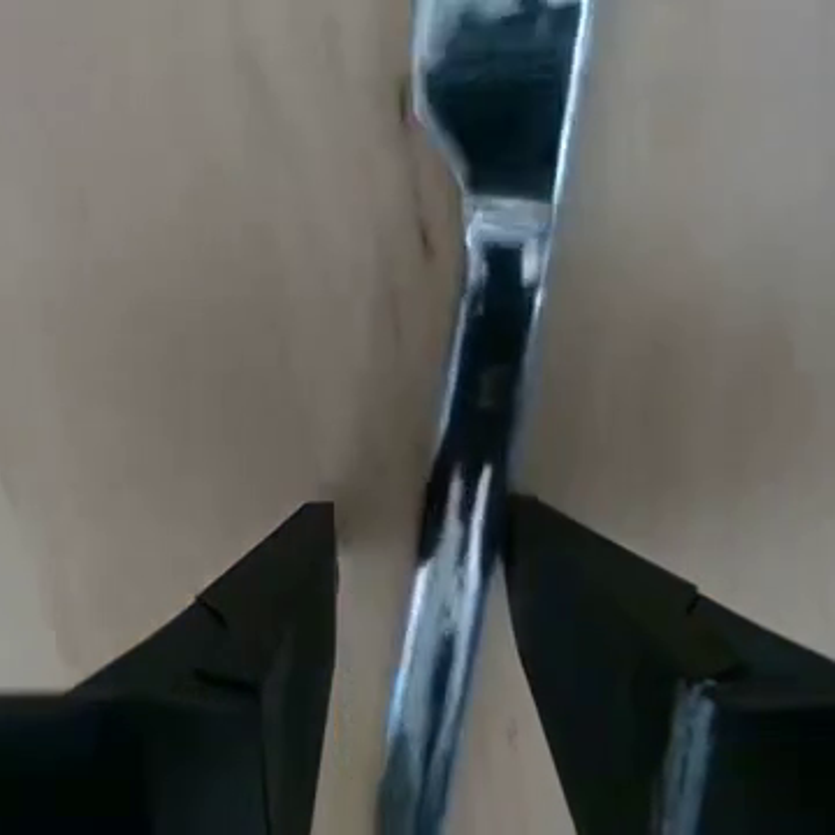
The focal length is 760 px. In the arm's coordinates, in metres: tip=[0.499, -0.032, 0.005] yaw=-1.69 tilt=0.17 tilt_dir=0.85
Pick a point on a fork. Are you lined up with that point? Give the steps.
Fork: pixel (481, 277)
Going straight down, the gripper lands at: (420, 536)
Error right in the picture: about 0.007 m
Error up in the picture: about 0.038 m
Picture right, in the arm's axes = (cos(yaw), sin(yaw)) = (cos(-1.69), sin(-1.69)) = (-0.119, -0.993)
Picture up, in the arm's axes = (-sin(yaw), cos(yaw)) = (0.993, -0.119)
Move = error right * picture right + error up * picture up = 0.007 * (-0.119, -0.993) + 0.038 * (0.993, -0.119) = (0.037, -0.011) m
New position = tip + move = (0.499, -0.032) + (0.037, -0.011) = (0.536, -0.043) m
Distance to move = sqrt(0.037^2 + (-0.011)^2) = 0.039 m
Lined up (within 0.02 m)? 0.039 >= 0.02, so no
